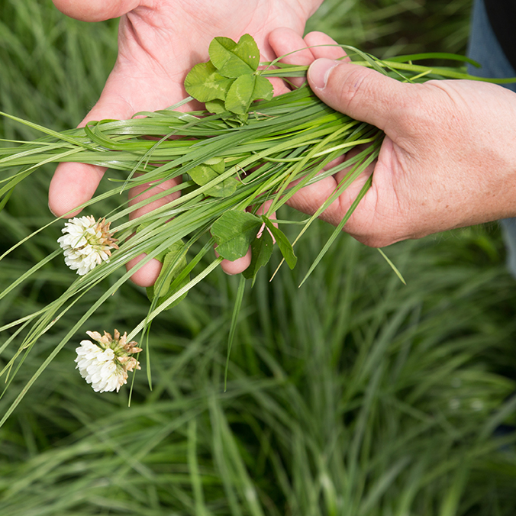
(1) In this picture, how far from the camera is the white clover flower at column 107, row 361, in inches?
Solution: about 15 inches
(2) Between the bunch of cut grass at column 180, row 175 and the white clover flower at column 107, row 361, what's the distance, in inches?
Solution: about 5 inches
(3) How far does the bunch of cut grass at column 180, row 175 lie from the point of view of this shot, in inches?
Solution: about 18 inches
(4) For this image, determine the depth of the spot at pixel column 225, row 163. Give it in inches.
Solution: about 17 inches
(5) If I drew a straight line from the spot at pixel column 411, row 178 to the spot at pixel column 172, row 75, how long would it be, in inches?
Solution: about 7 inches
(6) Depth estimate for the spot at pixel column 369, row 169, please. Give it in inches.
Solution: about 18 inches
(7) I'd like the distance from the camera to the spot at pixel column 411, row 178. Give it in inches.
Solution: about 17 inches
(8) How far from the camera would you say the spot at pixel column 172, row 75 is, in inches?
Solution: about 19 inches
